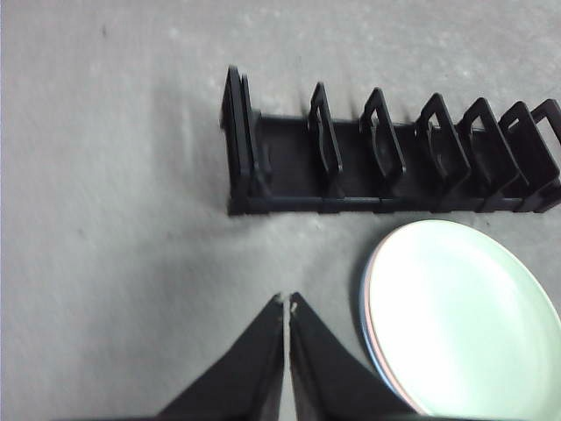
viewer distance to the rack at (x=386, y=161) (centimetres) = 43.7
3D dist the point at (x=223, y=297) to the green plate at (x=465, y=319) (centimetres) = 24.4
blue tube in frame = false
